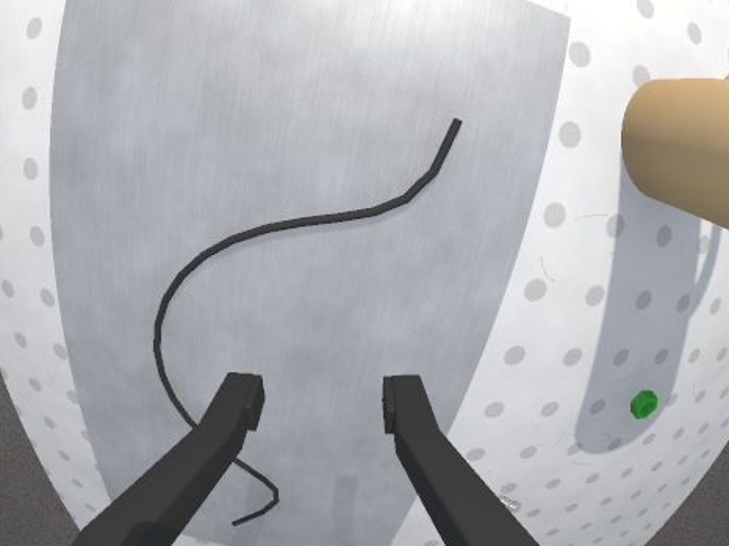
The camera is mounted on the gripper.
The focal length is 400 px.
How far is the spot at pixel 573,19 away from the spot at pixel 485,445, in mm?
258 mm
How far is the spot at pixel 617,104 away from the nut at 640,402, in mm?
203 mm
How far is the spot at pixel 463,97 away from the spot at pixel 293,46, in mm?
79 mm
How far is the spot at pixel 413,265 away from the spot at pixel 121,398, in mm?
210 mm
Looking at this photo, what's the depth of the nut at 640,402, in mm?
231 mm
Does the gap between the lens and the spot at pixel 485,445 exceed 100 mm? True or false?
True
Is it the spot at pixel 121,398 or the spot at pixel 617,104 that's farther from the camera?
The spot at pixel 121,398
